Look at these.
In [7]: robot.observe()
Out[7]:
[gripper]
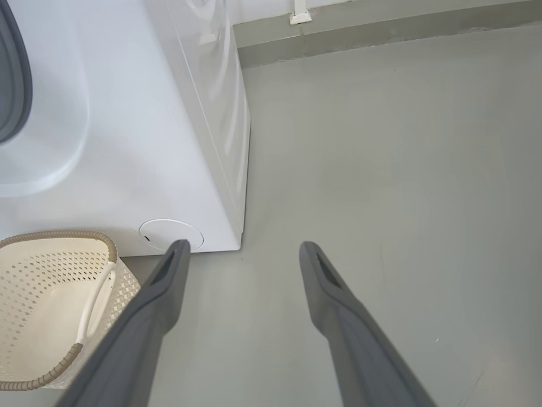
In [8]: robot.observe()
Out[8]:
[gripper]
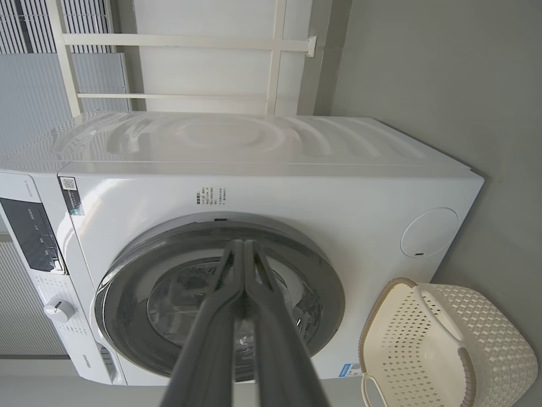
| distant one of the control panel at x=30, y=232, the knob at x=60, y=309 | knob |
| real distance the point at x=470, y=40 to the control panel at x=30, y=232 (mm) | 822 |
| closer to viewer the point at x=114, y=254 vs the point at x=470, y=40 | point at x=114, y=254 |
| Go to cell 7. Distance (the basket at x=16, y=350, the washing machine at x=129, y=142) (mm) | 446 |
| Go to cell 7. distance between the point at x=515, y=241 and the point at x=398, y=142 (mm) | 269 |
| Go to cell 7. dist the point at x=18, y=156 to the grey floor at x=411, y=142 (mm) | 686 |
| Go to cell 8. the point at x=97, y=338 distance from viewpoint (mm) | 532 |
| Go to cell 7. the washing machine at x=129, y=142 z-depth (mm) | 290 |
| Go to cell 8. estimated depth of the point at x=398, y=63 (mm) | 729 |
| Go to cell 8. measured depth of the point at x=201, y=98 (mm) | 1082 |
